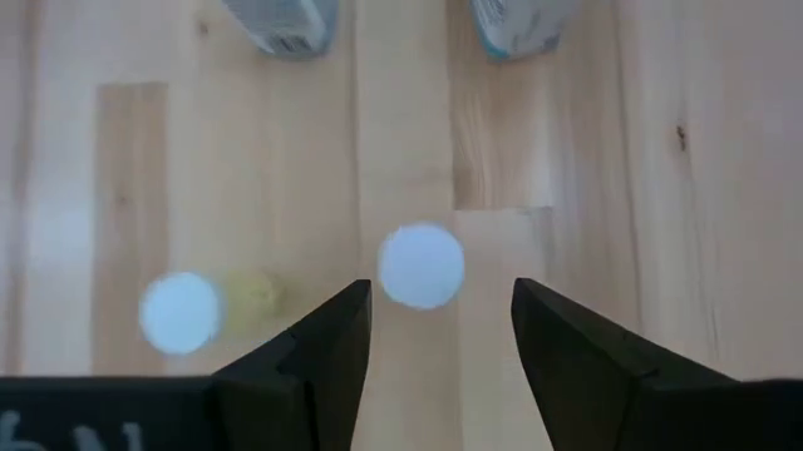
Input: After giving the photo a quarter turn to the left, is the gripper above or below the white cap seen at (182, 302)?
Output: Above
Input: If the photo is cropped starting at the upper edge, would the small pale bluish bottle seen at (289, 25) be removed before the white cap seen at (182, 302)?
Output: Yes
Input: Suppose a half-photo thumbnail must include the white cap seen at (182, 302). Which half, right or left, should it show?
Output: Left
